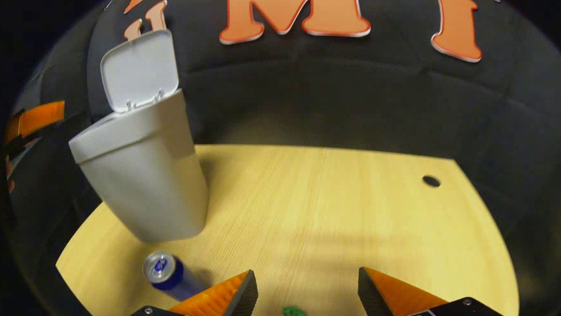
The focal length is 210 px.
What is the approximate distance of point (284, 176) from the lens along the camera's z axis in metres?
0.511

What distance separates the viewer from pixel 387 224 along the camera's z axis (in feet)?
1.111

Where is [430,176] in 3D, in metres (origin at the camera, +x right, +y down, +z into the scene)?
(0.429, 0.047, 0.477)

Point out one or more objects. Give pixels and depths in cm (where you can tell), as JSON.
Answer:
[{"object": "pop can", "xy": [166, 272]}, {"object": "wooden desk", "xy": [337, 205], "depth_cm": 40.1}, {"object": "bin", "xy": [146, 167]}]

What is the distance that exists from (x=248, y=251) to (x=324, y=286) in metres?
0.139

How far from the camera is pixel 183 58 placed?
517 mm

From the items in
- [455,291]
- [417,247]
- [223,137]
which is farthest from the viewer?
[223,137]

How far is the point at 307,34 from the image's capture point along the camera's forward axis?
436 mm

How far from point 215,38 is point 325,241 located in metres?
0.650

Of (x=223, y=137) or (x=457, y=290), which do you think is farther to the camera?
(x=223, y=137)

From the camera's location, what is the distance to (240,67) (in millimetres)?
541

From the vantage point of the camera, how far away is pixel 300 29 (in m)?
0.430

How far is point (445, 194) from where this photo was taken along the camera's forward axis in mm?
407

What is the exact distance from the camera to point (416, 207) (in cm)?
37.5

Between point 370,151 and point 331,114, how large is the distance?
18.9 centimetres

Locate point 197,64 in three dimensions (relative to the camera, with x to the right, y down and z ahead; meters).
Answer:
(-0.258, -0.334, 0.537)

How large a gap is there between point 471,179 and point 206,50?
3.595 feet

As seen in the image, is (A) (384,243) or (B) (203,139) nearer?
(A) (384,243)
